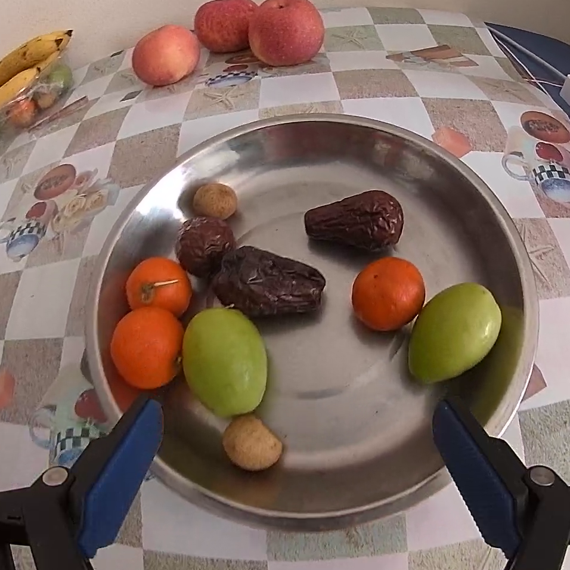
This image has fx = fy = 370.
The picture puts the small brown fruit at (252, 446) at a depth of 5.9 in.
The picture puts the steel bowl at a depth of 6.8 in.
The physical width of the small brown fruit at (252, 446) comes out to 1.1 in.
